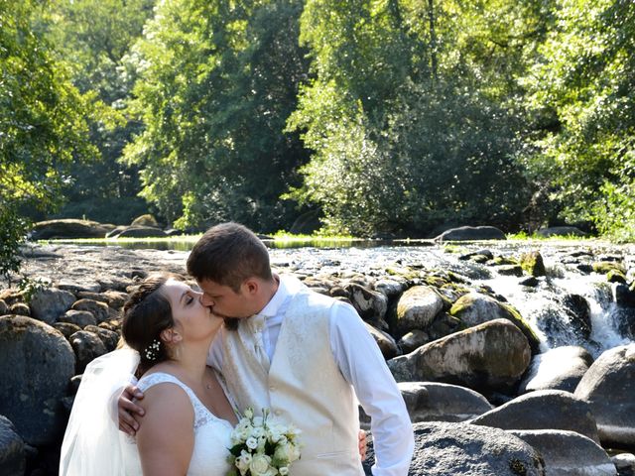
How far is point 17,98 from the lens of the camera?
1084cm

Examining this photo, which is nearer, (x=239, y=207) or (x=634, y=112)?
(x=634, y=112)

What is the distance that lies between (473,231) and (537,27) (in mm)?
9785

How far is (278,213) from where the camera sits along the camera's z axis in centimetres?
3812

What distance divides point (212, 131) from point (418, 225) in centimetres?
1245

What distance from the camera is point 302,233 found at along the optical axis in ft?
115

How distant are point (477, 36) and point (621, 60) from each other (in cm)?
1267

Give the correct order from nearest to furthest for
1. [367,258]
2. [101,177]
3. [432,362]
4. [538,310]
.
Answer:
[432,362]
[538,310]
[367,258]
[101,177]

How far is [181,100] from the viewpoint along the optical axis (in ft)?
129

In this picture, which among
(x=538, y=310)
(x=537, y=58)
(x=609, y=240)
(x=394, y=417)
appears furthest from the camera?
(x=537, y=58)

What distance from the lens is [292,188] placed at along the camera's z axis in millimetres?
35438

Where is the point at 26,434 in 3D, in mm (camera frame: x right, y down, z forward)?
(-2593, 1753, 8164)

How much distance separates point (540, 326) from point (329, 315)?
10799mm

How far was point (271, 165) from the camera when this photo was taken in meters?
39.9

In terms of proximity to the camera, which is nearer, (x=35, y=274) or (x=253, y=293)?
(x=253, y=293)

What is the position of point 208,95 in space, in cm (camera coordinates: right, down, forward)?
(-467, -612, 3944)

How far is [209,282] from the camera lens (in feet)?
11.5

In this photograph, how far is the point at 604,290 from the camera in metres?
15.0

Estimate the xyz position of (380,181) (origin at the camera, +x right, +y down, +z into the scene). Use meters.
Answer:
(2.05, -1.82, 29.77)

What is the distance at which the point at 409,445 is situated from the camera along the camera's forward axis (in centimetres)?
346

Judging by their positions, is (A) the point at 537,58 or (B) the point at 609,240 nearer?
(B) the point at 609,240

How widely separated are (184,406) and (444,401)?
19.9ft

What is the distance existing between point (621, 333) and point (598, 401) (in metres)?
4.88
